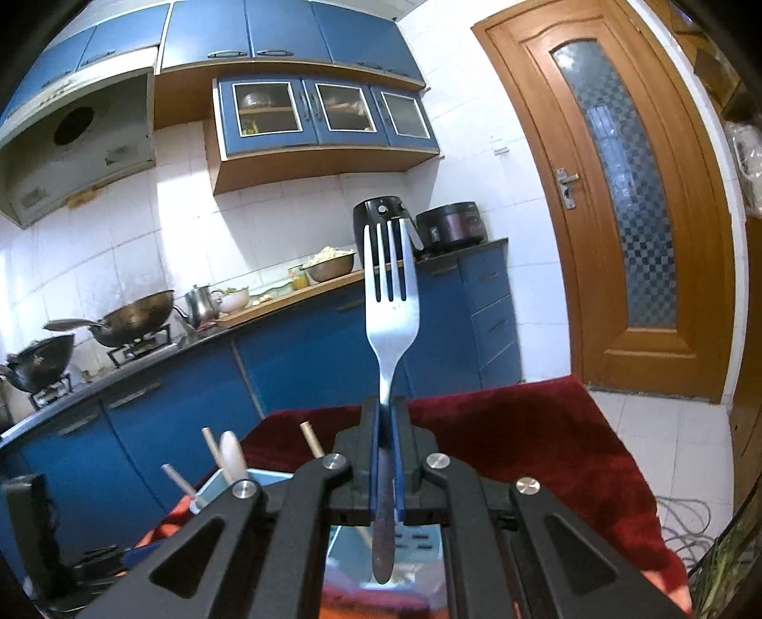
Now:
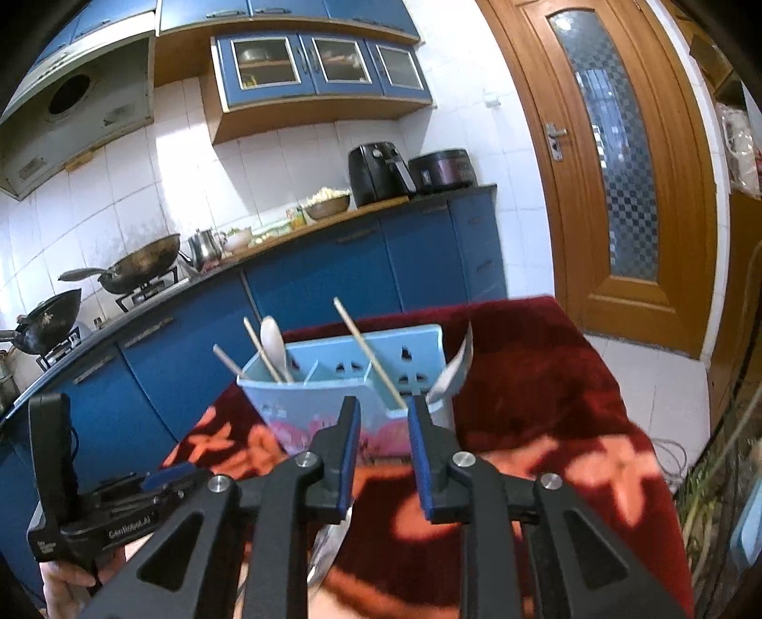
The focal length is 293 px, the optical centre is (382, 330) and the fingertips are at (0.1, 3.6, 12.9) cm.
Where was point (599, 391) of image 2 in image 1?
[634, 514]
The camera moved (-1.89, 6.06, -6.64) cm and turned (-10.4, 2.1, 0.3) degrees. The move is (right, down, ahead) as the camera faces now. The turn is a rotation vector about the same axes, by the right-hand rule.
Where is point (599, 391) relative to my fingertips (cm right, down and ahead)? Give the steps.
In image 1: (634, 514)
Lens distortion: too large to triangulate
Estimated depth ~ 23.4 cm
Right of the camera ~ 22.3 cm
Down from the camera ~ 6.3 cm
Offset = (right, down, depth) - fingertips = (22.3, 6.3, 23.4) - (0.1, 3.6, 12.9) = (22.2, 2.7, 10.5) cm
Between the fingers? no
